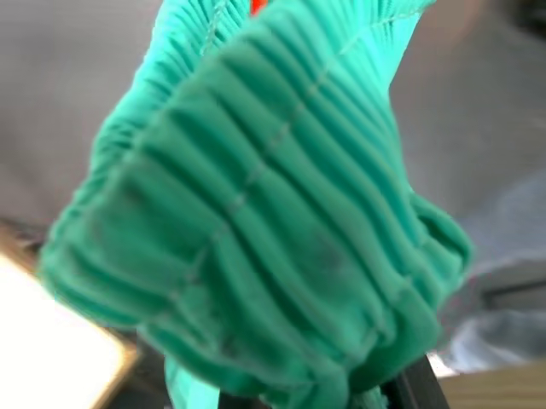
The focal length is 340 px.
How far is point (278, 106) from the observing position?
0.06 meters

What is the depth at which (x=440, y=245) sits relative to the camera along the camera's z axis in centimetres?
6.6

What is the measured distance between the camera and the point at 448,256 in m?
0.06

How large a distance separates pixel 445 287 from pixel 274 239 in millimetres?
34

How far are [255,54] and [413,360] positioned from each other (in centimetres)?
6.1

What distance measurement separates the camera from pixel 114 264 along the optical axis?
0.180ft

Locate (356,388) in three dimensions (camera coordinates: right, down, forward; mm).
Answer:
(16, 34, 61)

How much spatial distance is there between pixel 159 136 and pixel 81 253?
0.90 inches

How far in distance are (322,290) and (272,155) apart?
25 millimetres

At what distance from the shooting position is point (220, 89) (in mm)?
59

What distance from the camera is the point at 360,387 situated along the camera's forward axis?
2.40 inches

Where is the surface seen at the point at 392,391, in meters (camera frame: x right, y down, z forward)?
(0.023, 0.035, 0.062)

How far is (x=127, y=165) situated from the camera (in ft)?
0.18

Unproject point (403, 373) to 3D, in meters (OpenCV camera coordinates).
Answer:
(0.025, 0.031, 0.062)

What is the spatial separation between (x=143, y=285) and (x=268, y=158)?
1.20 inches

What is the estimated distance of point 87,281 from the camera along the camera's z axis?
0.06 meters

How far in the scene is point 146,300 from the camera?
57mm
